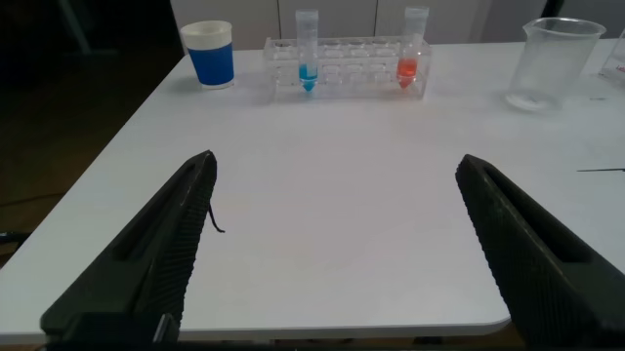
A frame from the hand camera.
The length of the blue paper cup is what in centimetres? Leave out the unit.
10.7
The blue paper cup — how wide is it in reality in centimetres? Leave out the unit.
6.2
